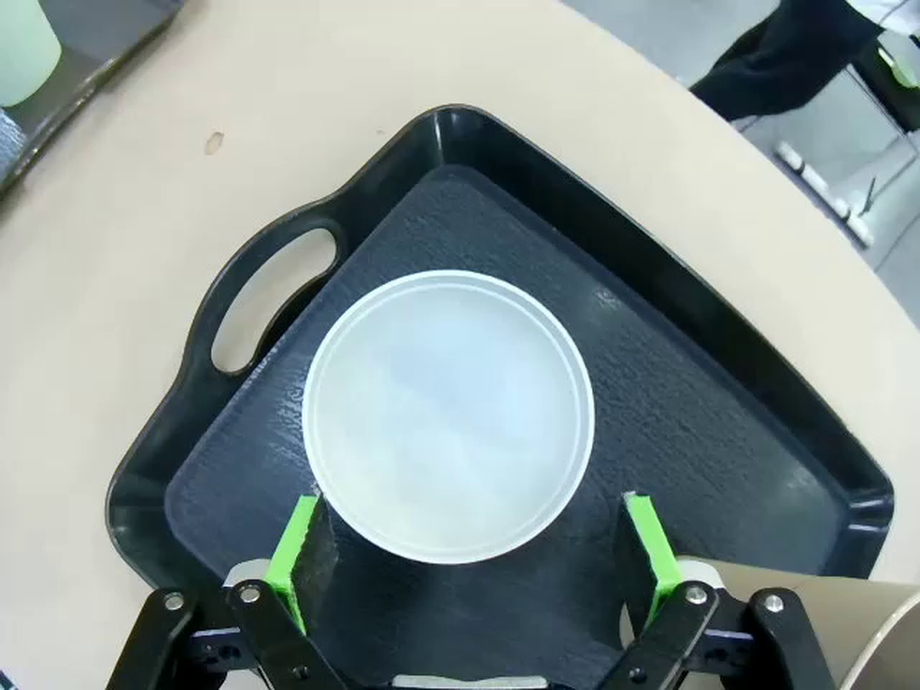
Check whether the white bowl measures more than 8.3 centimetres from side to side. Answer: Yes.
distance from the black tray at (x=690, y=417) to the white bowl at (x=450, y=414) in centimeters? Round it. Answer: ~13 centimetres.
